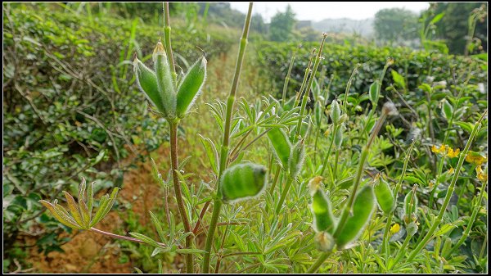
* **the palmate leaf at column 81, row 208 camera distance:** 12in
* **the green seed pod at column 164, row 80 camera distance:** 11in
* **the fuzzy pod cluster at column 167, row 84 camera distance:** 11in
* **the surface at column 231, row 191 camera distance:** 10in
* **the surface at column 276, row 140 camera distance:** 13in
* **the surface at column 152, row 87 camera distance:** 11in
